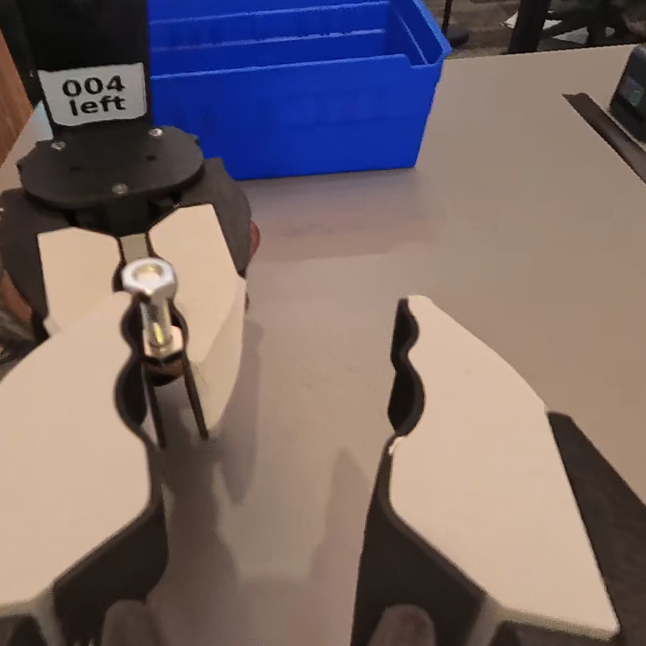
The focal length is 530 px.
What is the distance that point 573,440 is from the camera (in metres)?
0.088

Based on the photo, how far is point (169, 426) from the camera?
0.299 m

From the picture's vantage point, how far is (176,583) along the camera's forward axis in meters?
0.241

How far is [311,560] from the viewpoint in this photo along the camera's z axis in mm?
251

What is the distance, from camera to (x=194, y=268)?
0.181 metres

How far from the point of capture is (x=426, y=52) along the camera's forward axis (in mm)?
464

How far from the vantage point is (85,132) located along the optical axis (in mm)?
220
